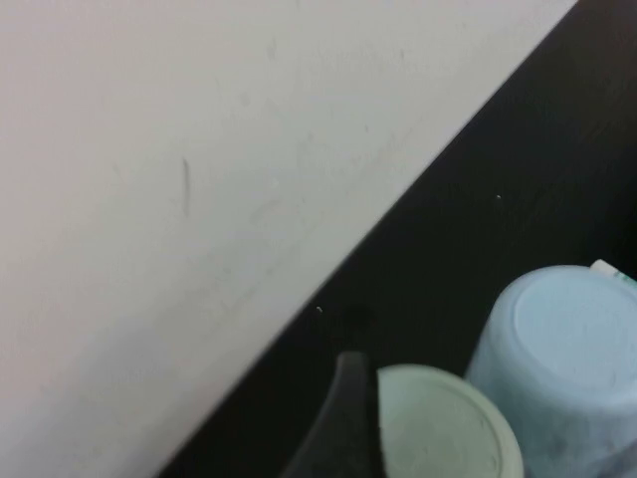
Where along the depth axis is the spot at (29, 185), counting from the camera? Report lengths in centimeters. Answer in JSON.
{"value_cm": 21.6}

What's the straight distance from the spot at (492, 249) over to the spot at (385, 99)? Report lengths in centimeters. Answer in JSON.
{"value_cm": 12.5}

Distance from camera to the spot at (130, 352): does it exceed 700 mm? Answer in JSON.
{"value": false}

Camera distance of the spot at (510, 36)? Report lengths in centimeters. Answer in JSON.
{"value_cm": 48.0}

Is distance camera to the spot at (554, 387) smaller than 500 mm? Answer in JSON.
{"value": true}

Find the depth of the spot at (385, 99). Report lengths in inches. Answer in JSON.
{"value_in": 14.5}

